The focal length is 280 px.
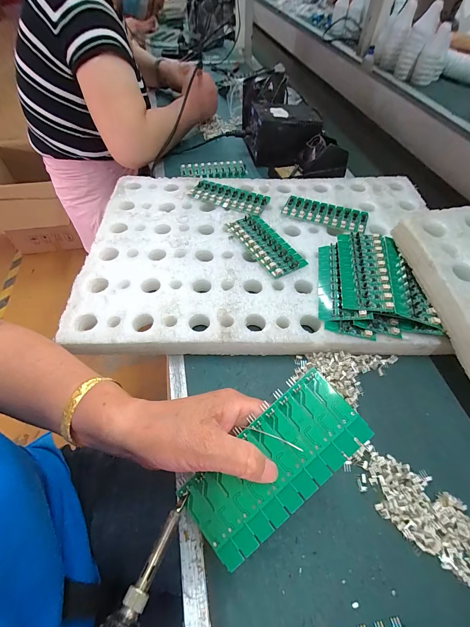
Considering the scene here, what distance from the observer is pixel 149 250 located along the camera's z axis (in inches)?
16.60

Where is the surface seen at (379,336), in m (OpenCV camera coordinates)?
(0.175, 0.029, 0.338)

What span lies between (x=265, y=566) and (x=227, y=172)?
0.651 meters

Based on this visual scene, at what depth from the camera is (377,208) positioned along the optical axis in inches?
19.41

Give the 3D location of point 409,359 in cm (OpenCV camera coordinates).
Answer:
(22.4, 5.9, 35.7)

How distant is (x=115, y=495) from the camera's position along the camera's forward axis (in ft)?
1.098

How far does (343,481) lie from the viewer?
0.276 meters

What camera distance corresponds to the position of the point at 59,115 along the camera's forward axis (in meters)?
0.653

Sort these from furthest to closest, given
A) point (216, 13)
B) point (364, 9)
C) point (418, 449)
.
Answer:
point (364, 9), point (216, 13), point (418, 449)

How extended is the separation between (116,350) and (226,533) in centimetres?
23.1

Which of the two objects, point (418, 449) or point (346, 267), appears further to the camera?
point (346, 267)

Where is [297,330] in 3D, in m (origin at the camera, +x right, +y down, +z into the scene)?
(0.077, 0.021, 0.345)

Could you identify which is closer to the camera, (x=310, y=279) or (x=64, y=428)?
(x=64, y=428)

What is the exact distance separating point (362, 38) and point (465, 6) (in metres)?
0.703

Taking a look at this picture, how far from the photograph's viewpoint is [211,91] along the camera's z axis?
28.41 inches

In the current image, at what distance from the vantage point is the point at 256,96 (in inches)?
25.13

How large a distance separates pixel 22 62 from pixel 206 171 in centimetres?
44.3

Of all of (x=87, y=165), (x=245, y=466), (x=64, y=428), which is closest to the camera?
(x=245, y=466)

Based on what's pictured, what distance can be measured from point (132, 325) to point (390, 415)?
12.78 inches

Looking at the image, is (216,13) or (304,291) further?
(216,13)

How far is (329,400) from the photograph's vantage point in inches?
8.32

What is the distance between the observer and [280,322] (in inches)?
13.80

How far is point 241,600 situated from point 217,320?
0.260m
